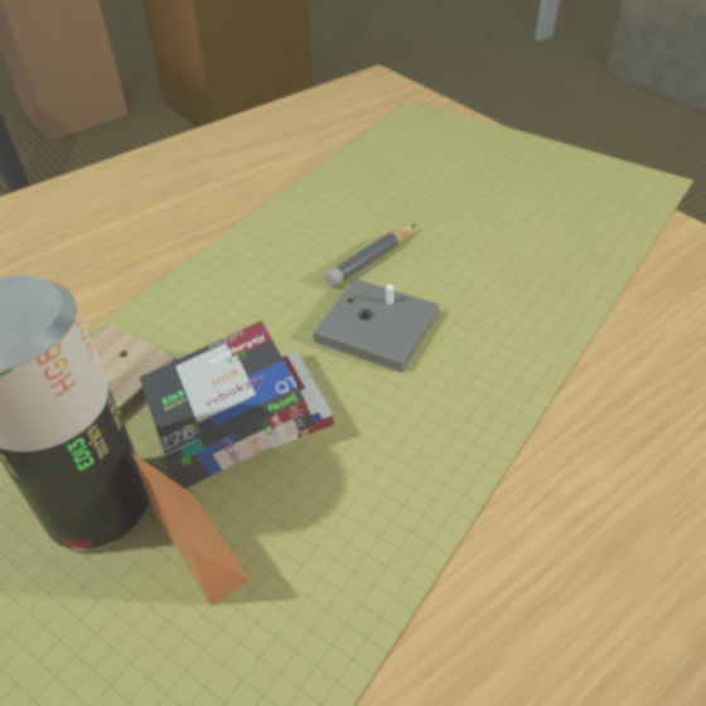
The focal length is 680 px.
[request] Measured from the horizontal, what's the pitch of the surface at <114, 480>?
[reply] 90 deg
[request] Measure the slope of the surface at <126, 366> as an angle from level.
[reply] 0 deg
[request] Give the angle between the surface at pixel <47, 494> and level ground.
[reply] 90 deg
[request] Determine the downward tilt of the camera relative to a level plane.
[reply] 45 deg
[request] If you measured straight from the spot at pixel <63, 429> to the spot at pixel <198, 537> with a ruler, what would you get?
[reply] 7.4 cm
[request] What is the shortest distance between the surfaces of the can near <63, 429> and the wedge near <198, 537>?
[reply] 0.5 cm
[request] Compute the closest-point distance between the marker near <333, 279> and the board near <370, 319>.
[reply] 0.8 cm
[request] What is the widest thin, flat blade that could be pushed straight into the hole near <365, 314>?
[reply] 1.1 cm
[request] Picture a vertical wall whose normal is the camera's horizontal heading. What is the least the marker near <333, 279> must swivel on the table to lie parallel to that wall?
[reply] 46 deg
